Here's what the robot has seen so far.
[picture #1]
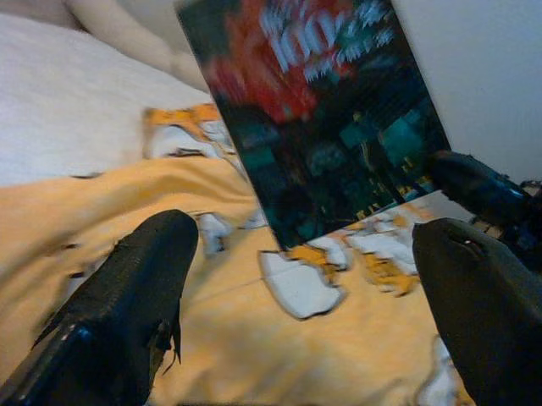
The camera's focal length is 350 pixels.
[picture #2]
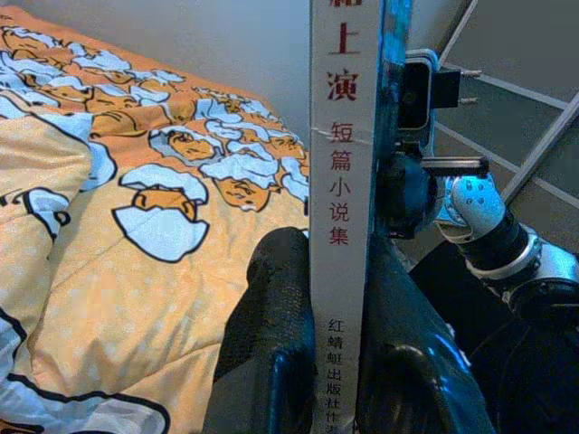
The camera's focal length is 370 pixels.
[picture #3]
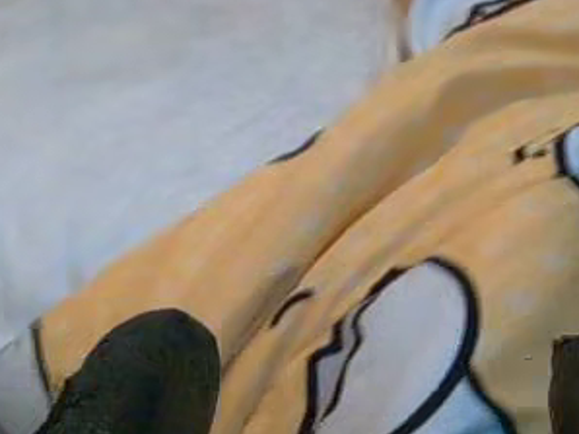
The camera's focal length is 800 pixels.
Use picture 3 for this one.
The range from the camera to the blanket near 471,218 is 0.351 m.
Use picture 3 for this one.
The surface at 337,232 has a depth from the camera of 0.405 m.
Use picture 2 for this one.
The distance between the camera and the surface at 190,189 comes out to 0.643 m.
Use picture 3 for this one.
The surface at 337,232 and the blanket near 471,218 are 0.079 m apart.
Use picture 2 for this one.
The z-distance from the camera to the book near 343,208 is 0.063 m.
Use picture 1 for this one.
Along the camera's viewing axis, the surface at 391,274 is 0.583 m out.
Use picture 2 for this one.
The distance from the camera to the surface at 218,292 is 0.472 m.
